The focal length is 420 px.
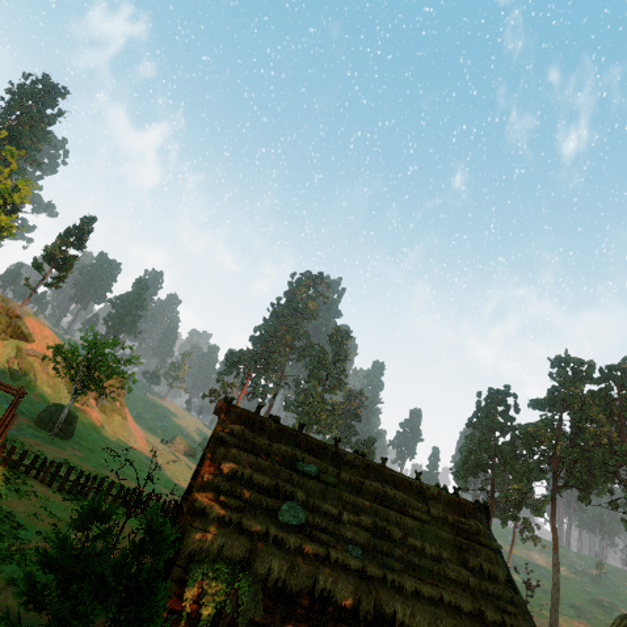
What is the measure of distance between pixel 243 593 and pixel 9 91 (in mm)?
88147

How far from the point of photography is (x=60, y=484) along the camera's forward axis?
73.5 ft

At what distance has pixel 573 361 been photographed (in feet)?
211

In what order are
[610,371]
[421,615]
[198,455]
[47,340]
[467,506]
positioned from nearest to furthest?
[421,615], [467,506], [47,340], [610,371], [198,455]

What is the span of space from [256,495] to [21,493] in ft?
44.3

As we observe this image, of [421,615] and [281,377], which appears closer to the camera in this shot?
[421,615]

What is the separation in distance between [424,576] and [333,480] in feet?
13.8

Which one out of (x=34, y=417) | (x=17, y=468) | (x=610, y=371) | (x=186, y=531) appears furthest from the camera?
(x=610, y=371)

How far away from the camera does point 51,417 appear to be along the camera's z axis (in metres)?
37.2

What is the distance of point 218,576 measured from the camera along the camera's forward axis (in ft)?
38.5

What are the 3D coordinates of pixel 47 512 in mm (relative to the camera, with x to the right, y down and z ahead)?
(-12758, 9535, 19503)

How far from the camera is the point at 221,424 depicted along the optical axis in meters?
16.0

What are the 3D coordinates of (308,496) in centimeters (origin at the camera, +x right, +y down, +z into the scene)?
(-21, 651, 1493)

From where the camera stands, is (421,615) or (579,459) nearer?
(421,615)

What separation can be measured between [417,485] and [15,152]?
1142 inches

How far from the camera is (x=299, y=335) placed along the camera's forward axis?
253 ft

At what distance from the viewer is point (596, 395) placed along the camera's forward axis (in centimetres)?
6417

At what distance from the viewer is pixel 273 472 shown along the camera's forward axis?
1502 centimetres

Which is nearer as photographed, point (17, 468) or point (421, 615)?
point (421, 615)

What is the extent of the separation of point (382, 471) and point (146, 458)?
135 ft

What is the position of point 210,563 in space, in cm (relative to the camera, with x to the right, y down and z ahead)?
(-296, 712, 1182)

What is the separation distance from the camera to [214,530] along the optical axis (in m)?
12.0

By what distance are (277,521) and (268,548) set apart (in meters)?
1.12
